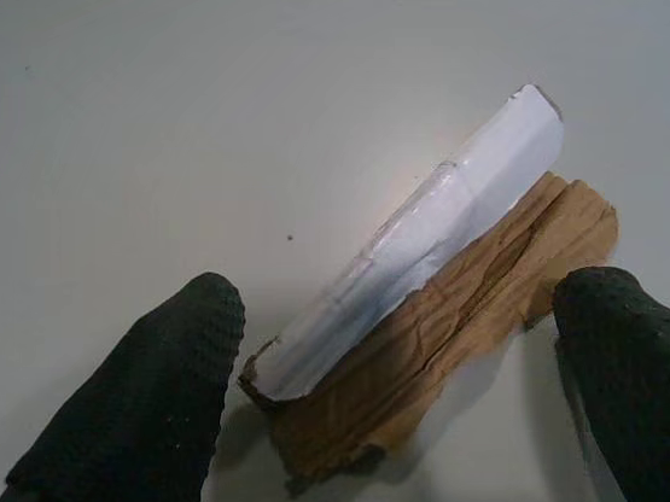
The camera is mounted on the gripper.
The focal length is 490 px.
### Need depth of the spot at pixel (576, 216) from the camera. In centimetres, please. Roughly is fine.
12 centimetres

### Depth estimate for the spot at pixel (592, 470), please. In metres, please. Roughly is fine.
0.10 metres

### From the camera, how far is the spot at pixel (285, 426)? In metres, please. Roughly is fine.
0.10 metres

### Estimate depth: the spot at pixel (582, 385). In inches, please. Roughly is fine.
3 inches

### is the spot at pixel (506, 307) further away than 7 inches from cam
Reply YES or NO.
NO

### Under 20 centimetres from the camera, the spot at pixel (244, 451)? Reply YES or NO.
YES

